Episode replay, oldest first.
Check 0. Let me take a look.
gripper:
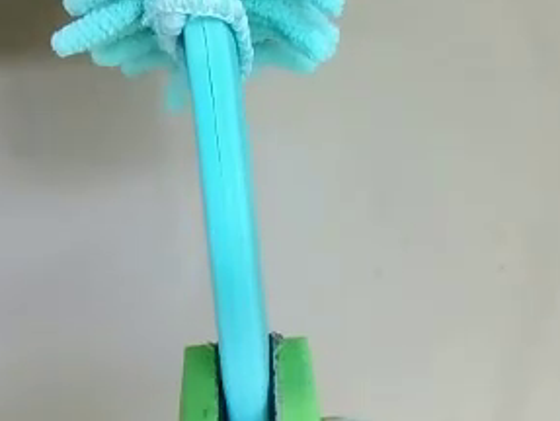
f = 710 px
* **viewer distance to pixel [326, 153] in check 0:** 15.8 in
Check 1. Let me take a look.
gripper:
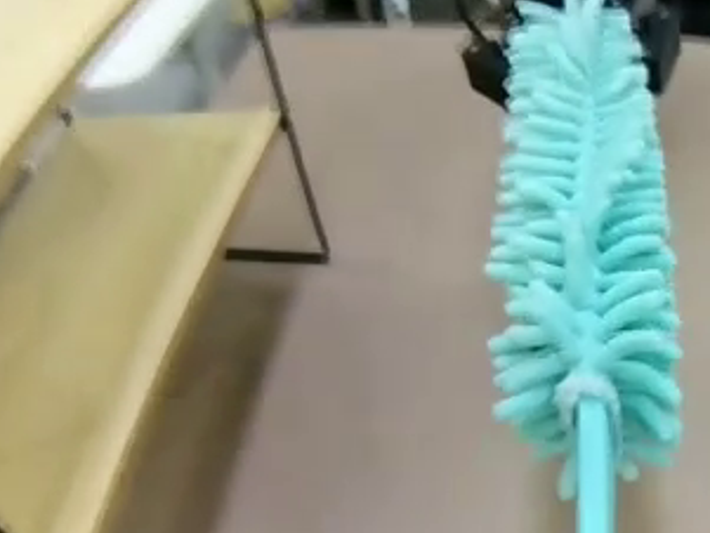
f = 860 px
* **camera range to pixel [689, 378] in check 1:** 24.3 in
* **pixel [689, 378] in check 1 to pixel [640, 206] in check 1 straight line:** 14.2 in
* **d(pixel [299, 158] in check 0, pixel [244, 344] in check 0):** 10.7 in
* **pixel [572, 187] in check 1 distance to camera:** 12.7 in
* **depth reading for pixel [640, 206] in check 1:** 12.1 in
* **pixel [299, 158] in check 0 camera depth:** 15.5 in
